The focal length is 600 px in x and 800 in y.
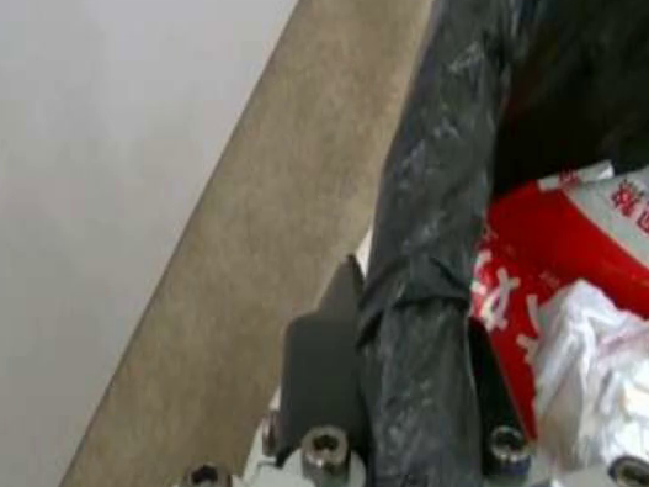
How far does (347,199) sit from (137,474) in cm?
28.4

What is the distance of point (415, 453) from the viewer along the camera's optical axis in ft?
0.289

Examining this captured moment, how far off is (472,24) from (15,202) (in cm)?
30.7

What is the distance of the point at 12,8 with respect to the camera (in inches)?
12.11

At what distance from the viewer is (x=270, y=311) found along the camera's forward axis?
21.90 inches

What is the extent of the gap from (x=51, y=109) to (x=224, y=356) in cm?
23.4

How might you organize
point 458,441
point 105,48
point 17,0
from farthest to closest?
point 105,48 > point 17,0 > point 458,441

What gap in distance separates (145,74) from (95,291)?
0.417ft

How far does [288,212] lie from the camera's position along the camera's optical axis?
1.992 feet

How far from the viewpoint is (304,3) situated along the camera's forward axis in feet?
2.434

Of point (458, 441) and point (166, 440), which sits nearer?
point (458, 441)

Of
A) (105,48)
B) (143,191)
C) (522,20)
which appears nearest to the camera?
(522,20)

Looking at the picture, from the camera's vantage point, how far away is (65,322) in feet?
1.407

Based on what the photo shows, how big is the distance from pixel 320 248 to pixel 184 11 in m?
0.209

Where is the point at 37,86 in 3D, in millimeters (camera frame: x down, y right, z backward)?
(-65, -158, -338)

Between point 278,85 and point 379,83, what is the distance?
11.6 centimetres

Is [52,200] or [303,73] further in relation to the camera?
[303,73]

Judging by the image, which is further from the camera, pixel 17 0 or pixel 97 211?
pixel 97 211

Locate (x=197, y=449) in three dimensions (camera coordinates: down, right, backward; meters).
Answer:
(0.128, -0.105, -0.494)

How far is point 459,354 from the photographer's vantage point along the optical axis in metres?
0.097

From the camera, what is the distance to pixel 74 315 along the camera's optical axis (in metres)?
0.436

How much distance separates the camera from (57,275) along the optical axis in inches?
15.90

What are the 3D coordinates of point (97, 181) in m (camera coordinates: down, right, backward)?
(-0.032, -0.156, -0.420)
